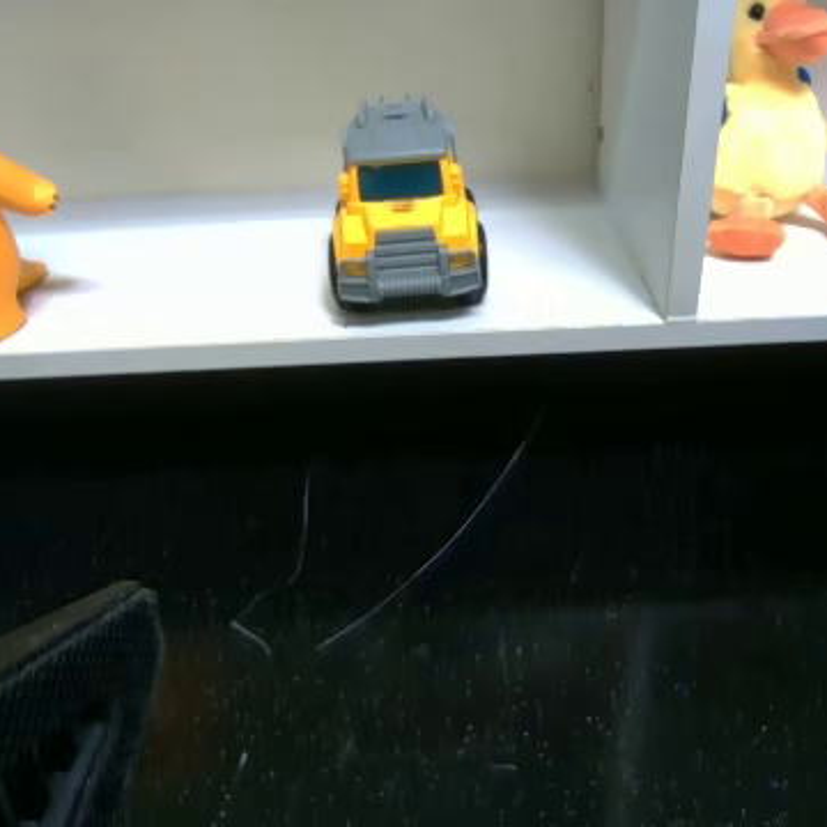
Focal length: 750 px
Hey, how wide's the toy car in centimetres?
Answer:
~5.2 centimeters.
